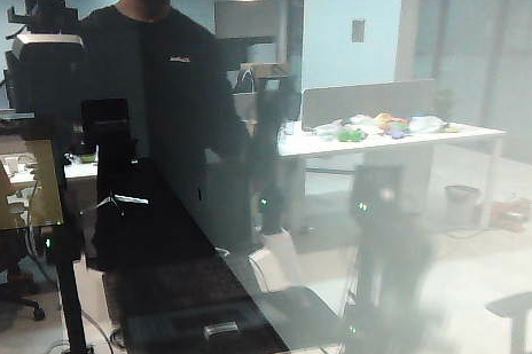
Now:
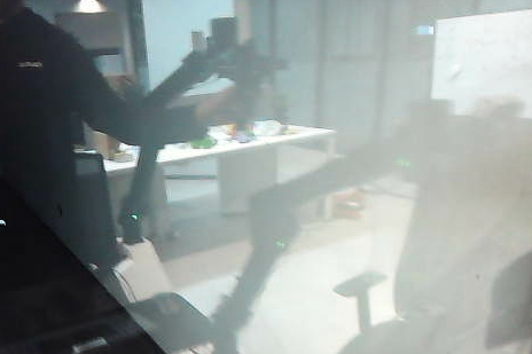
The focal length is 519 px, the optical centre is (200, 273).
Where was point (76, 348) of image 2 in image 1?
[207, 329]
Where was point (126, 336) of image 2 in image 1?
[253, 324]
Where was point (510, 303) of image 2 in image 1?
out of view
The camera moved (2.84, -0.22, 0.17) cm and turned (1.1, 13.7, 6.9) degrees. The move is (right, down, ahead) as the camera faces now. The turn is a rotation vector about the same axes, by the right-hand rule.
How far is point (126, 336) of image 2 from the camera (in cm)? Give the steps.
Same point in image 1: (253, 324)
Lens distortion: small
Without the rotation = (253, 324) rotated by (-1.1, -13.7, -6.9) degrees = (135, 335)
Shift in x = 135 - 126 = 9 px, too small to triangulate
Depth ≈ 131.6 cm
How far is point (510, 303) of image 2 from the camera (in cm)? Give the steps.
Same point in image 1: out of view, so can't triangulate
Depth ≈ 72.5 cm
